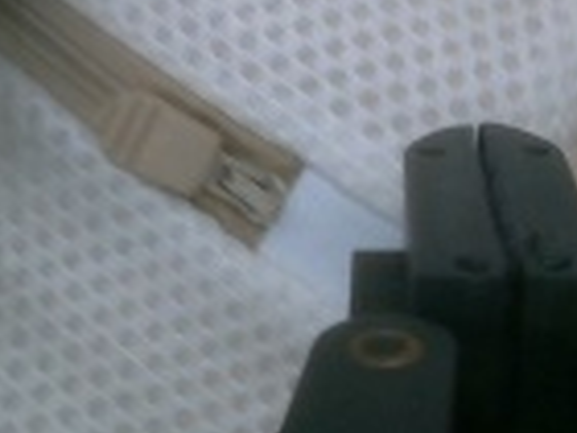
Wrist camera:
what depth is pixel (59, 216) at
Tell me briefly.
0.142 m, roughly.
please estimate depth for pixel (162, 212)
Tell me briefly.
0.137 m or so.
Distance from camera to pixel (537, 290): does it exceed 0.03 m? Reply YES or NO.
YES
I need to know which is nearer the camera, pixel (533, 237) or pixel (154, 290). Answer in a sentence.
I'd say pixel (533, 237).
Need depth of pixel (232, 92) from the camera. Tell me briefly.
0.137 m or so.
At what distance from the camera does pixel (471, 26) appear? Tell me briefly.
Approximately 0.127 m.
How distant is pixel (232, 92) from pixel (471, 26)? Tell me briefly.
Roughly 0.037 m in a straight line.
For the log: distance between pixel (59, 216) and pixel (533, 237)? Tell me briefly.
Estimated: 0.086 m.
